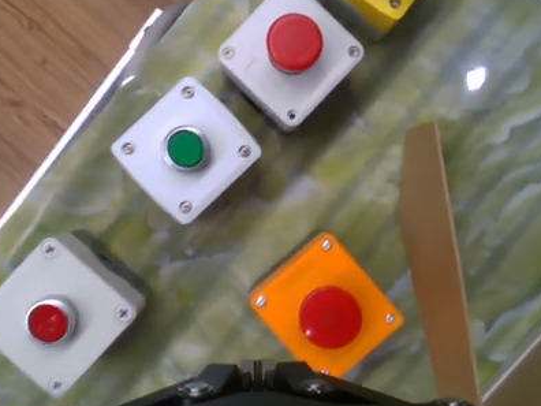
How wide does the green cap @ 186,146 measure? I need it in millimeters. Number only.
23
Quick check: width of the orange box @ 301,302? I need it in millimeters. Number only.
71
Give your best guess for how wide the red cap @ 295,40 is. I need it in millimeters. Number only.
34
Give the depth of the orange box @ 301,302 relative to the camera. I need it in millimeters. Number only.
406
